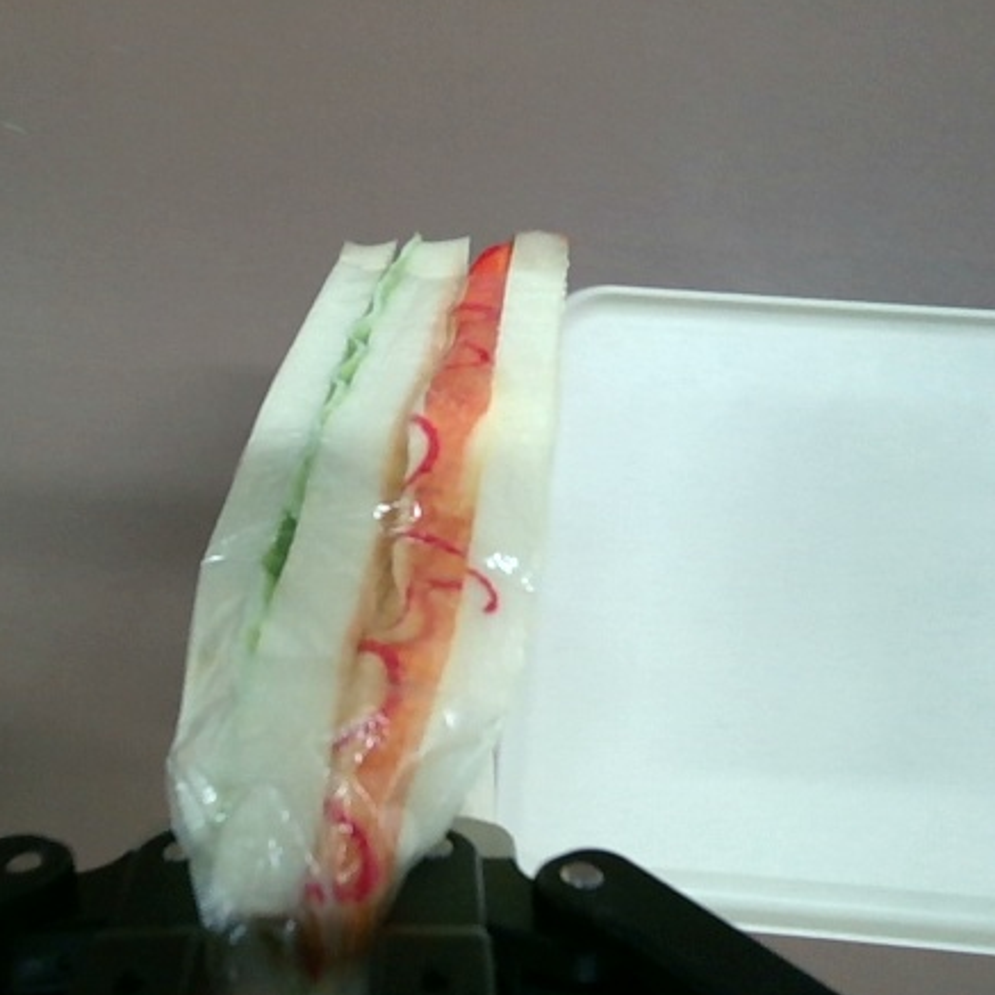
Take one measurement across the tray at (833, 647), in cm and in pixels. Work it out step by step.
Real size ≈ 26.9 cm
Opposite edges: (816, 938), (855, 304)
Size in pixels = √((855 − 816)² + (938 − 304)²) = 635 px
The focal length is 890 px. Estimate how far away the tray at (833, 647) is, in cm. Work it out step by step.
Depth = focal length × real size / size in pixels = 890 × 26.9 / 635 = 37.7 cm
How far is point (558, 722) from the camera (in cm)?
37.7
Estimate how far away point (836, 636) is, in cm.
36.6
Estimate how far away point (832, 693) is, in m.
0.368
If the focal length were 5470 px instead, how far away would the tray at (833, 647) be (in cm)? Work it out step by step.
Depth = focal length × real size / size in pixels = 5470 × 26.9 / 635 = 231.7 cm
